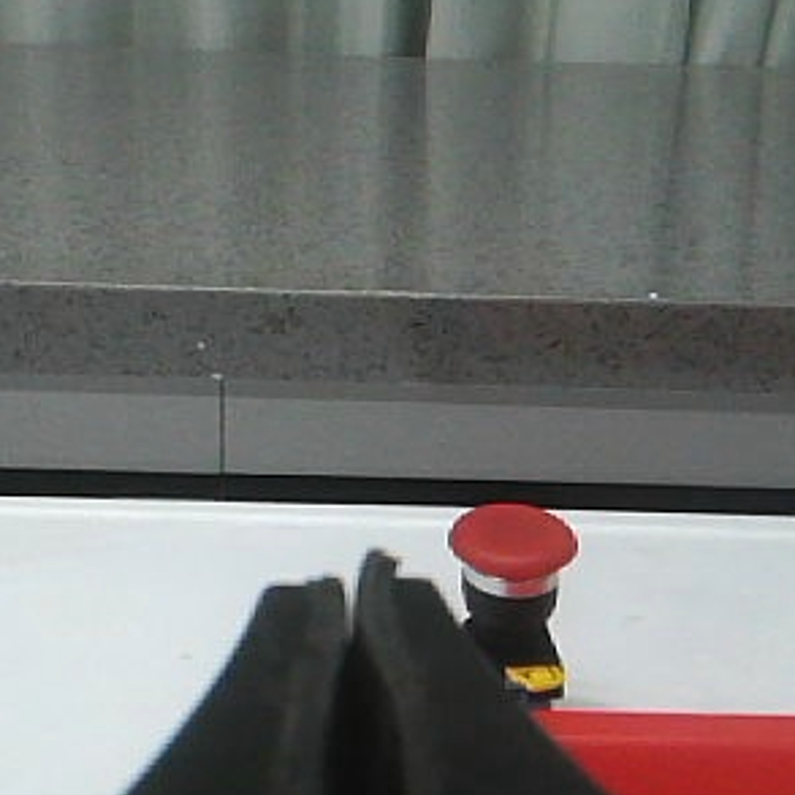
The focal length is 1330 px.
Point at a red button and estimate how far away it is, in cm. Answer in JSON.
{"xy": [503, 541], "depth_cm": 39.8}
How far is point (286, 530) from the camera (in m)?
0.550
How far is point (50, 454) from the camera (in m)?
0.574
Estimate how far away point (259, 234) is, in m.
0.610
